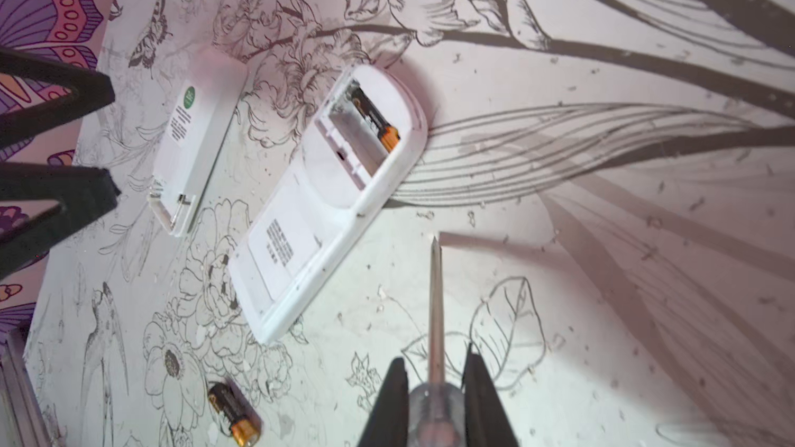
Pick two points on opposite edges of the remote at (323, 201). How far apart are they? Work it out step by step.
Physical size ≈ 14.5 cm
Endpoints: (245, 320), (403, 83)
Size in pixels = √((403 - 245)² + (320 - 83)²) = 285 px
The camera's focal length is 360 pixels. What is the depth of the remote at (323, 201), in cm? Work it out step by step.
Depth = focal length · physical size / size in pixels = 360 · 14.5 / 285 = 18.3 cm
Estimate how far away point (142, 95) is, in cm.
34.6
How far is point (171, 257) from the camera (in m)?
0.28
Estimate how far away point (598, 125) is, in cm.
12.9
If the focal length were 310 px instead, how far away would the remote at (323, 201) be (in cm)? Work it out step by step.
Depth = focal length · physical size / size in pixels = 310 · 14.5 / 285 = 15.8 cm
